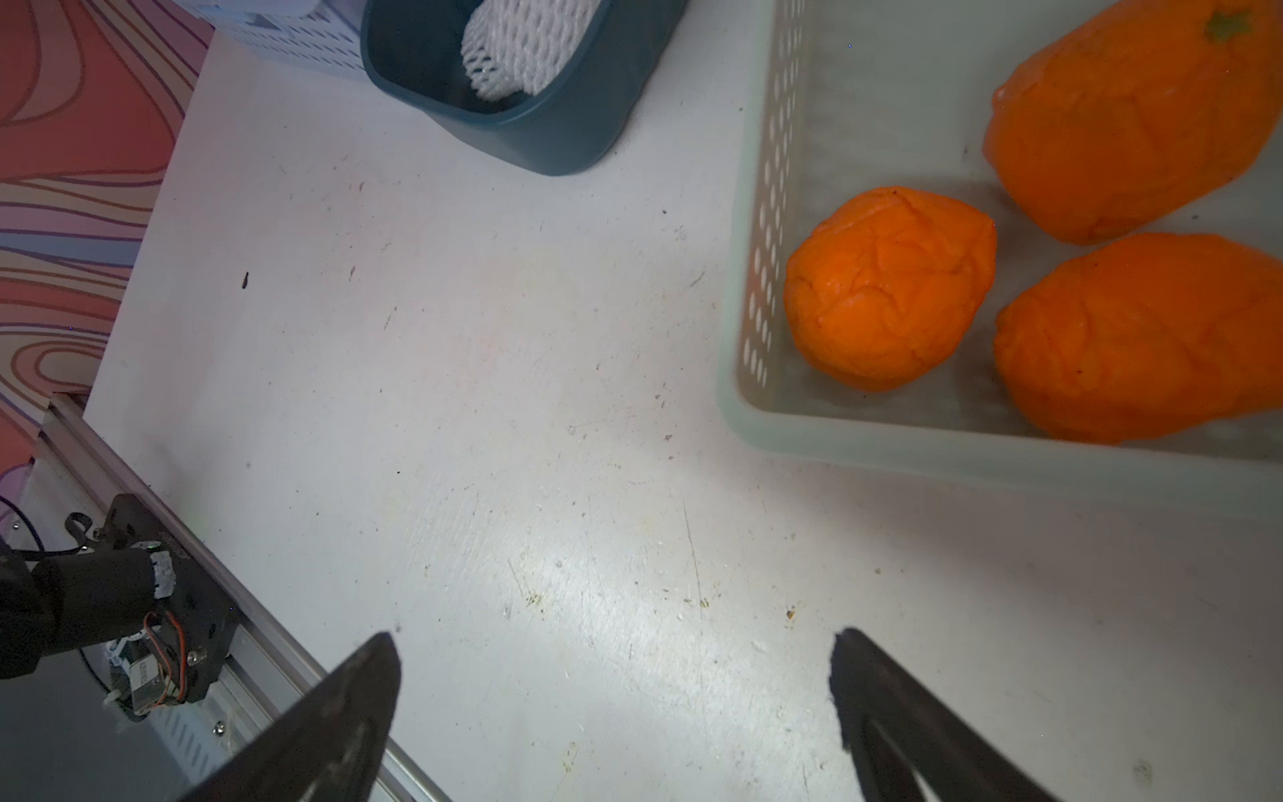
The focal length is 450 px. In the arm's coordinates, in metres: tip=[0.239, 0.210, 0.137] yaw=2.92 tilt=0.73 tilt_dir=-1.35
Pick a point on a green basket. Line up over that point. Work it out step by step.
Green basket: at (763, 208)
Going straight down, the gripper lands at: (717, 567)
Error right in the image ≈ 0.032 m
Error up in the image ≈ 0.121 m
Image right, in the arm's axes = (cos(yaw), sin(yaw)) = (cos(2.92), sin(2.92)) = (-0.976, 0.220)
Image up, in the arm's axes = (-sin(yaw), cos(yaw)) = (-0.220, -0.976)
Move = error right · image right + error up · image up = 0.032 · (-0.976, 0.220) + 0.121 · (-0.220, -0.976) = (-0.058, -0.111) m
Goal = tip + move = (0.239, 0.210) + (-0.058, -0.111) = (0.181, 0.099) m
Length of the move = √((-0.058)² + (-0.111)²) = 0.125 m
Lined up before moving (within 0.02 m)? 0.125 ≥ 0.02, so no
